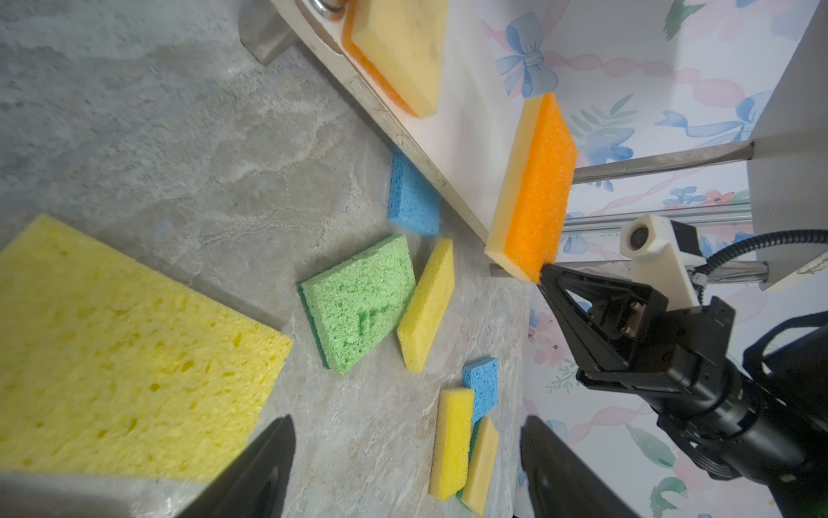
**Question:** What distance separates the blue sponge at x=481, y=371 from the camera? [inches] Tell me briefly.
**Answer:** About 18.1 inches from the camera.

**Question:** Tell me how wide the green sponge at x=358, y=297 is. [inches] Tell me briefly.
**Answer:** Around 2.9 inches across.

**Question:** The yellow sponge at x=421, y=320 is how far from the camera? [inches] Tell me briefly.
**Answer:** Around 10.8 inches.

